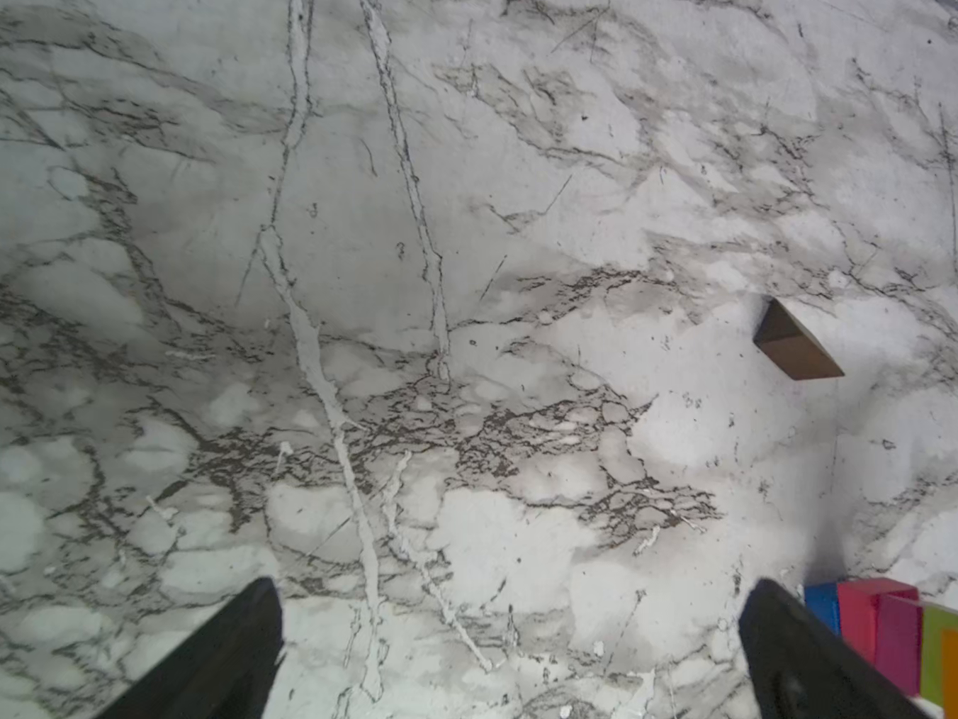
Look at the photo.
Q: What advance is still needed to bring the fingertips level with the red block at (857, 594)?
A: ~70 mm
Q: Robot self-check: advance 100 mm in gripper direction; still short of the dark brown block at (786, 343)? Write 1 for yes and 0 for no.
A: 1
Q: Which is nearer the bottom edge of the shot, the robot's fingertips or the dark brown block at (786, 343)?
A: the robot's fingertips
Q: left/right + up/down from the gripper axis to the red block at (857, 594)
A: 147 mm right; 93 mm down
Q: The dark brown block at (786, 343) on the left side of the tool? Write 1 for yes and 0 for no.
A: 0
